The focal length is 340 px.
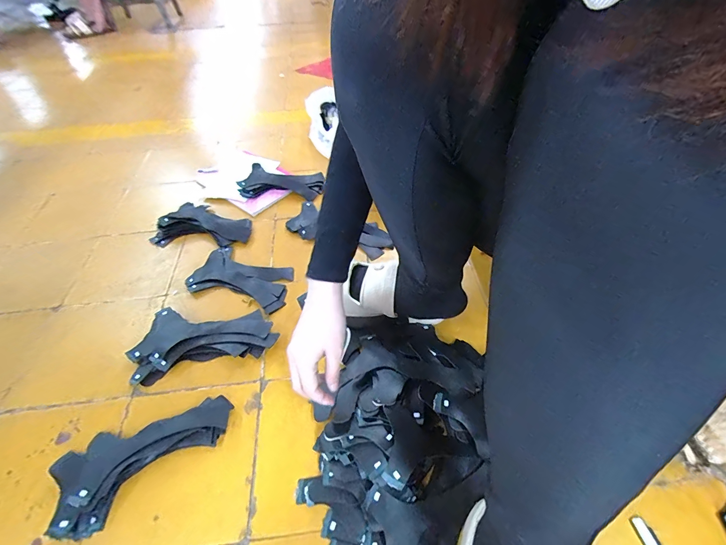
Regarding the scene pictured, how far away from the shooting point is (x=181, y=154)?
3.535 feet

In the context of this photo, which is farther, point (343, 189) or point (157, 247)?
point (157, 247)

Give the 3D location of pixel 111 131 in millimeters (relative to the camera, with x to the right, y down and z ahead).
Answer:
(-775, -434, 1041)

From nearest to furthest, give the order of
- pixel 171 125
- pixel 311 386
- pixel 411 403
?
pixel 311 386 < pixel 411 403 < pixel 171 125

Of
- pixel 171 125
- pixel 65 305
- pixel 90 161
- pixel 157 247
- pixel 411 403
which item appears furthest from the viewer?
pixel 171 125

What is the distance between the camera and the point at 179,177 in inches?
41.78

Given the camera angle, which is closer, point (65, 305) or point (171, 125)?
point (65, 305)

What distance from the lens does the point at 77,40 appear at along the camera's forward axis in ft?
6.22

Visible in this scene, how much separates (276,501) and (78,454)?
28.2 centimetres

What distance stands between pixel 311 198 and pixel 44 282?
0.57 m

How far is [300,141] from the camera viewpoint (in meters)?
1.04

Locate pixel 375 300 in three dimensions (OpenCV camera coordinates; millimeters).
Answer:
(21, 45, 545)

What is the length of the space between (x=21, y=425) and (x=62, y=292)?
26.2cm

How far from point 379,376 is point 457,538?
0.21 metres

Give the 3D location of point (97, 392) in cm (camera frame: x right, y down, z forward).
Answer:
(-41.8, 18.9, 53.3)

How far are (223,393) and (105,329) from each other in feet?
0.89

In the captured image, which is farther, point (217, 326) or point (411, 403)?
point (217, 326)

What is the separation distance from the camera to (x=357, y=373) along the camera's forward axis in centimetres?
50.3

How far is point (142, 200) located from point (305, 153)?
45.0 centimetres

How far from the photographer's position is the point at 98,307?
0.63m

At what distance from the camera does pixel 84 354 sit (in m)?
0.57

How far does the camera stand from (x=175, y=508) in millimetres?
423

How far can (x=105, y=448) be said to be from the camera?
458 millimetres
